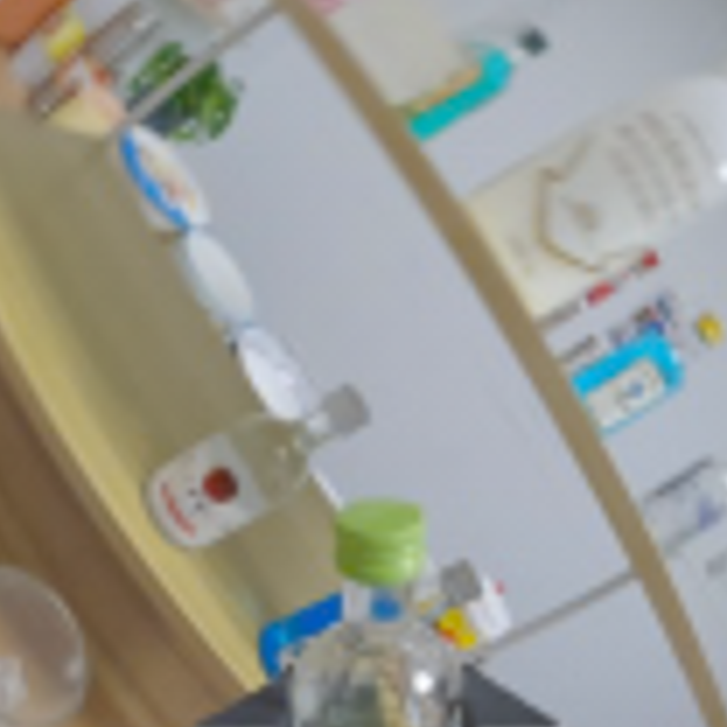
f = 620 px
(1) Tell me how far into the scene the point at <408, 366> sits, measured from the camera. Answer in cm. A rough figure will do.
Solution: 205 centimetres
(2) The point at <653, 394> is how far from the point at <429, 457> (cm)? A rough figure will do.
Solution: 182 centimetres
(3) farther from camera: the point at <618, 387> than the point at <401, 492>? Return a boolean.
Solution: False
(4) I want the one farther from the camera, the point at <464, 3> or the point at <492, 73>.
Solution: The point at <492, 73>
(5) Estimate the camera's range to the point at <653, 394>. Answer in cm. A rough figure will do.
Solution: 29 centimetres
